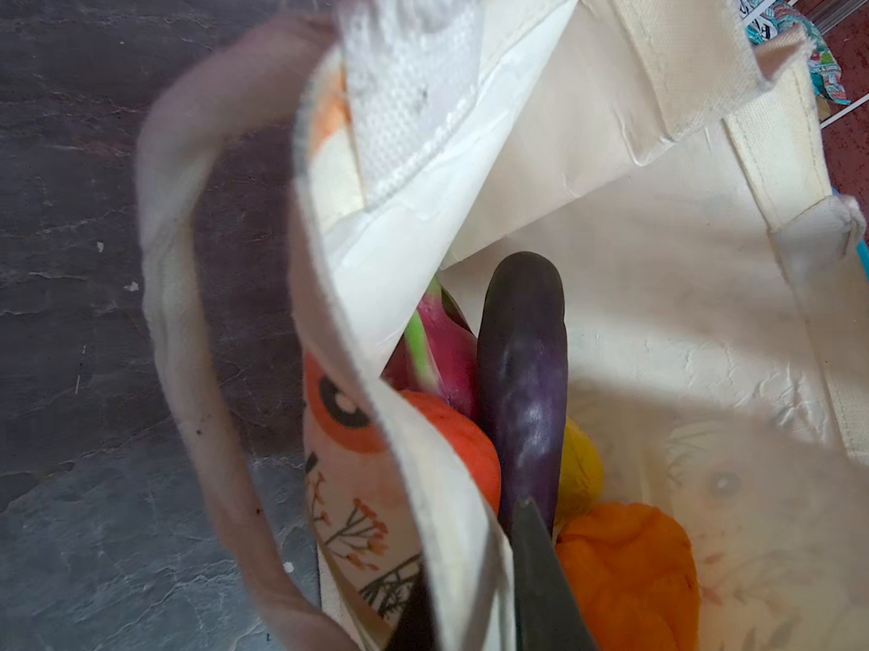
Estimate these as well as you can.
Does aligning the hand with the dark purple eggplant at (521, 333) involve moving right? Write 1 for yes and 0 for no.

1

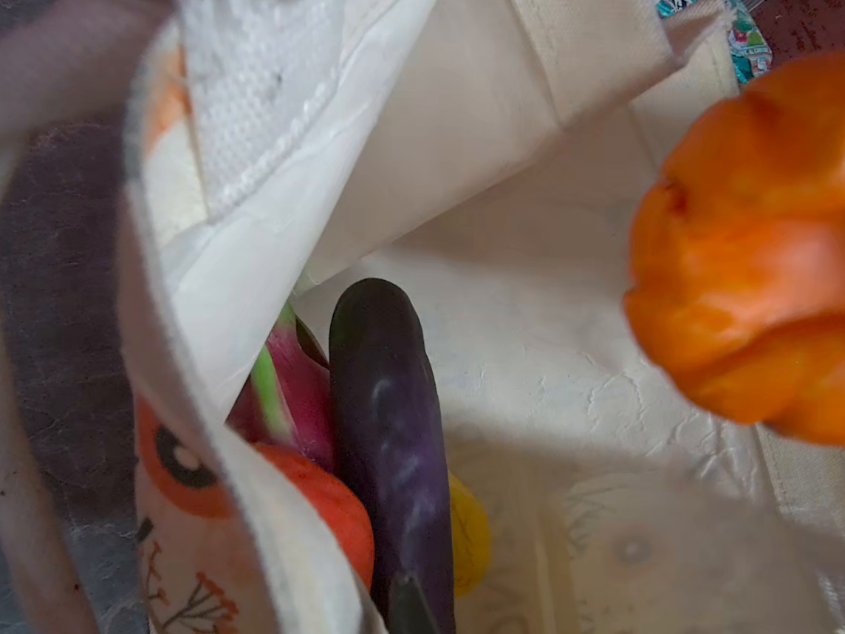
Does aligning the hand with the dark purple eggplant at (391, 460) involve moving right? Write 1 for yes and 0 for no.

1

